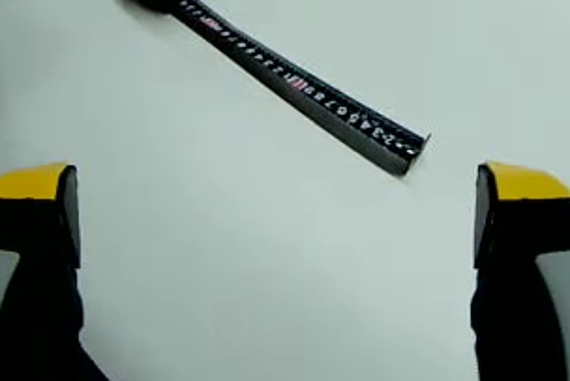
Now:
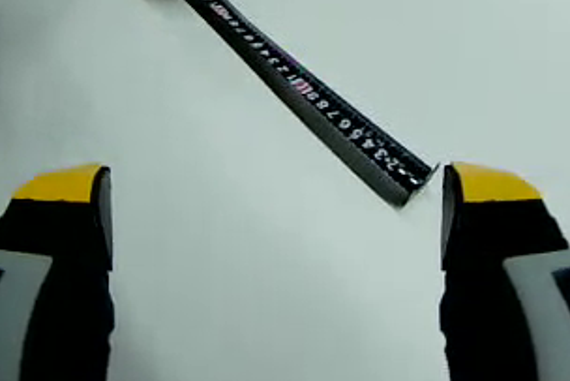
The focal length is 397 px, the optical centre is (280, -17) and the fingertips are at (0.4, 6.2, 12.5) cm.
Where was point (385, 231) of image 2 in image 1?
[391, 199]
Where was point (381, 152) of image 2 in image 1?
[378, 131]
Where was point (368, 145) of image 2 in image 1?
[365, 126]
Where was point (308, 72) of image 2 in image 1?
[301, 69]
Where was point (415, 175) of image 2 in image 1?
[411, 146]
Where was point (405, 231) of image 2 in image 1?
[409, 197]
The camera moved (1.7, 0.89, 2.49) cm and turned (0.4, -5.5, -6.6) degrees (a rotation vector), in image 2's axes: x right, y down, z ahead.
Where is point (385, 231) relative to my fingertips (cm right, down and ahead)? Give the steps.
Same point in image 1: (391, 199)
Lens distortion: too large to triangulate
Depth ≈ 18.0 cm
Right of the camera ≈ 5.7 cm
Down from the camera ≈ 13.5 cm
Offset = (right, down, depth) − fingertips = (5.7, 13.5, 18.0) − (0.4, 6.2, 12.5) = (5.3, 7.3, 5.5) cm
Would closing now pinch that exact spot? no
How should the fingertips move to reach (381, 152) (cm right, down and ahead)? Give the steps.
Same point in image 1: (378, 131)
Lens distortion: too large to triangulate
Depth ≈ 20.9 cm
Right of the camera ≈ 5.8 cm
Down from the camera ≈ 9.8 cm
Offset = (right, down, depth) − fingertips = (5.8, 9.8, 20.9) − (0.4, 6.2, 12.5) = (5.4, 3.6, 8.4) cm
Would closing now pinch that exact spot? no
